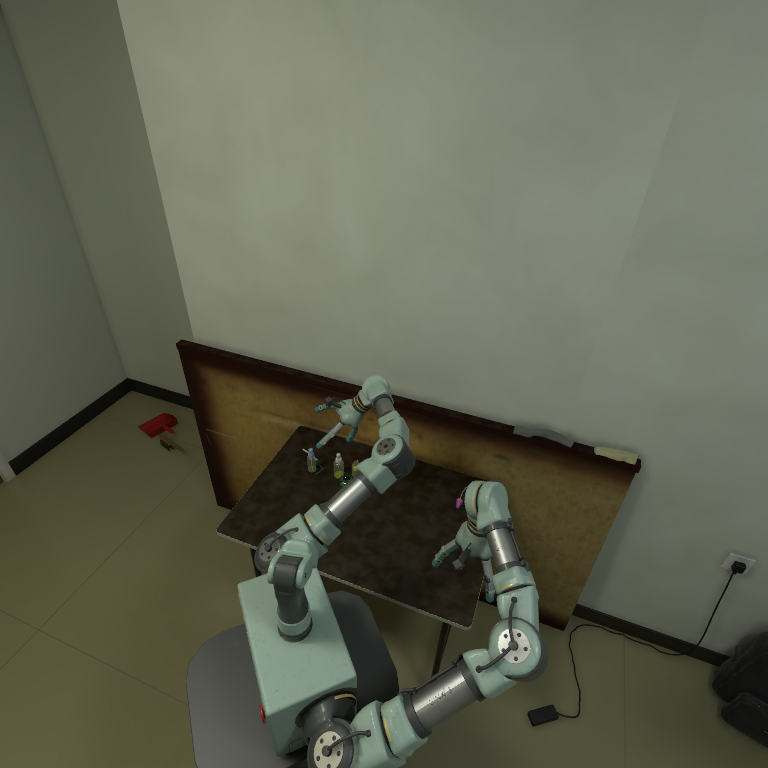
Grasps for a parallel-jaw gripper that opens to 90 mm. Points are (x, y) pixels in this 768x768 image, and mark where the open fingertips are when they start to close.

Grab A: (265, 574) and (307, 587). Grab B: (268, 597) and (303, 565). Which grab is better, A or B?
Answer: A

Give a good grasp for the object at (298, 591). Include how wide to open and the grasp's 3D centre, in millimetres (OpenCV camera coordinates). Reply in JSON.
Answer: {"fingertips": [[262, 577], [312, 583]], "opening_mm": 90, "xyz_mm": [-171, 346, 870]}

